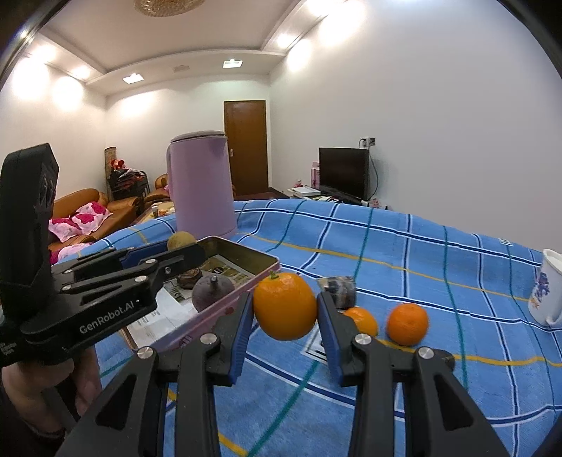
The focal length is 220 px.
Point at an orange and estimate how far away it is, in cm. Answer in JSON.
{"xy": [285, 311], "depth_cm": 10.6}
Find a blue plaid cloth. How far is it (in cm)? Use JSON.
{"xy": [303, 419], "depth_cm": 12.3}
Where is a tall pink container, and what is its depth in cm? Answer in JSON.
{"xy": [200, 181], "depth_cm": 38.3}
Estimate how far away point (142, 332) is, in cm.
19.8
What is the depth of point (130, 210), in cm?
255.2
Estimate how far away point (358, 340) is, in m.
0.076
